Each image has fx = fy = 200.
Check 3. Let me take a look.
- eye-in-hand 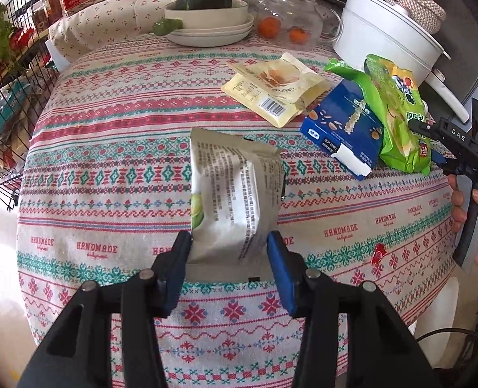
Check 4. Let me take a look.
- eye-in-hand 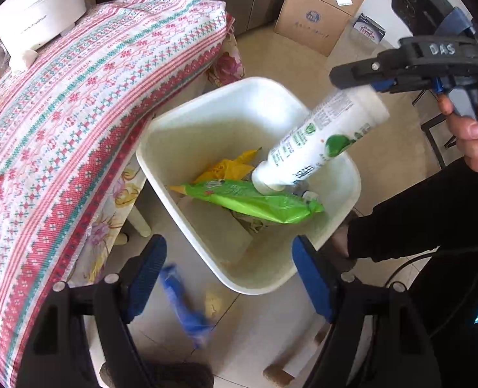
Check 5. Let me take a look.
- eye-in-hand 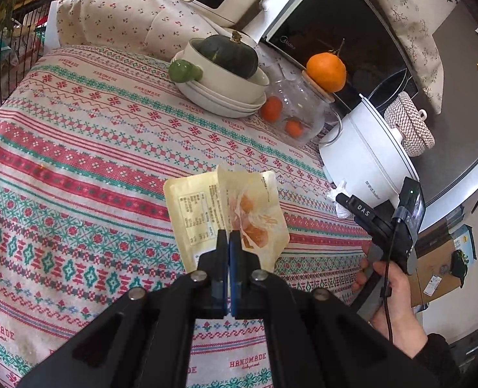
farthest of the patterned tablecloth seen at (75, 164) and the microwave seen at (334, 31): the microwave
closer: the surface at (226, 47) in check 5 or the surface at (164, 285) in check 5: the surface at (164, 285) in check 5
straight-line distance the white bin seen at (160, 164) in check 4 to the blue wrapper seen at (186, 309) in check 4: 324 millimeters
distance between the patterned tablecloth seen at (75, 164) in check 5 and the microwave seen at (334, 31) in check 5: 477 millimeters
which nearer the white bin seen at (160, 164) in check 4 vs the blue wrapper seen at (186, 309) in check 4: the white bin
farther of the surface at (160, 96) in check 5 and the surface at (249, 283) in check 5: the surface at (160, 96) in check 5
